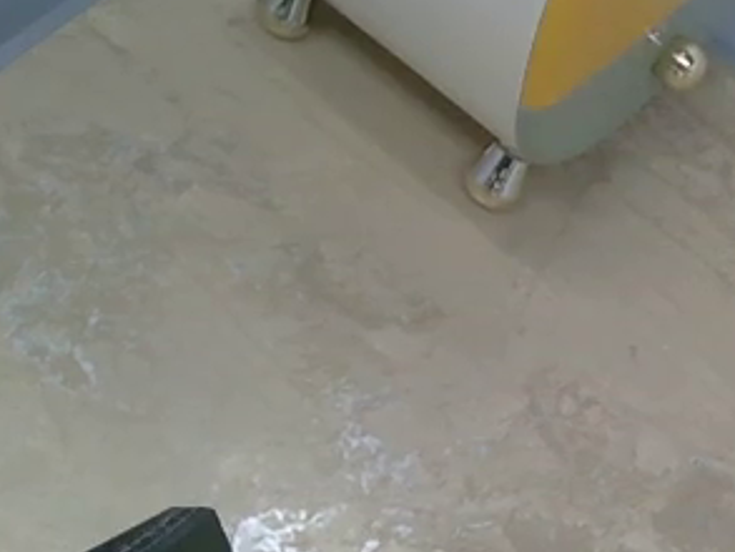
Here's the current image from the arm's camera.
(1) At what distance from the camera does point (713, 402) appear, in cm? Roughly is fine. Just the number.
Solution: 39
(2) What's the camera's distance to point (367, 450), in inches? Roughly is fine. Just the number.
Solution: 14
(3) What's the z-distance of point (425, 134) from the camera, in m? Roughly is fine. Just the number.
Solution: 0.45
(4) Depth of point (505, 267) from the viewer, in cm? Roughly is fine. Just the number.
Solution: 42
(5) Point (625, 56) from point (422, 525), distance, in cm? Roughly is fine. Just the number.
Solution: 19
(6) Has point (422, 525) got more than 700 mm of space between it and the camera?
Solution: No.
